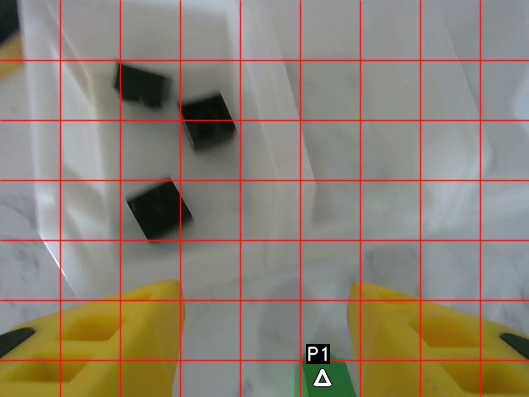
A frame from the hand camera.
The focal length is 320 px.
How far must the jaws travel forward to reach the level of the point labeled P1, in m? 0.056 meters
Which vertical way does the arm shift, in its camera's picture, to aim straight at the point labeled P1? Down
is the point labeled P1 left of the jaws No
